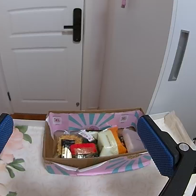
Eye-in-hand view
Measured from the camera, the white panelled door located at (40, 27) is 99 centimeters away.
From where the picture was taken, the black lever handle located at (75, 27) is about 104 centimeters away.
The actual distance between the white panelled door located at (40, 27) and the black lever handle located at (75, 27) is close to 29 centimeters.
The distance between the lens and the spot at (166, 112) is 58 centimeters.
